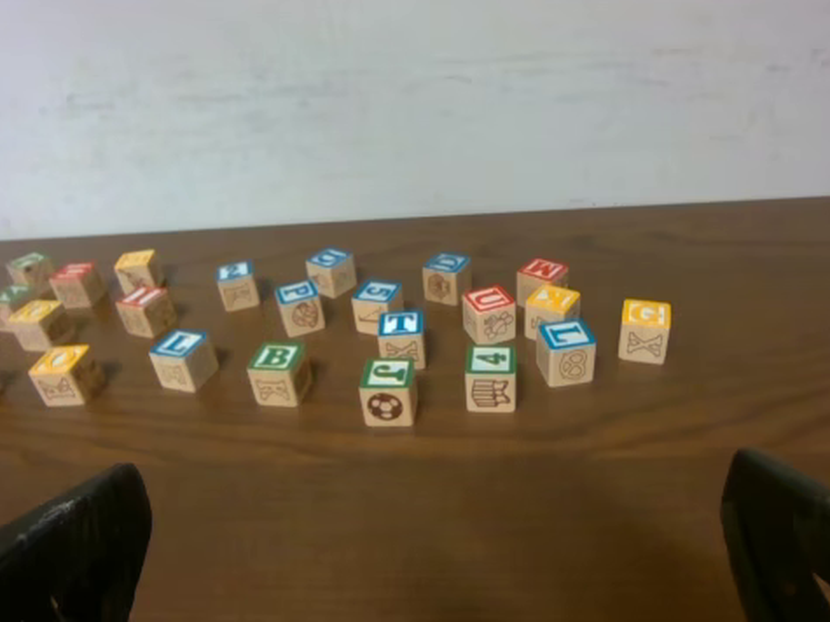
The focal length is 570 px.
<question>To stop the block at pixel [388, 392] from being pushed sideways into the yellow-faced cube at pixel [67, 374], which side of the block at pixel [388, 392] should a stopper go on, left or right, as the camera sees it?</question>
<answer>Left.</answer>
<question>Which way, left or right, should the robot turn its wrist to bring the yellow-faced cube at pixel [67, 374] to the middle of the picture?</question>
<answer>Left.</answer>
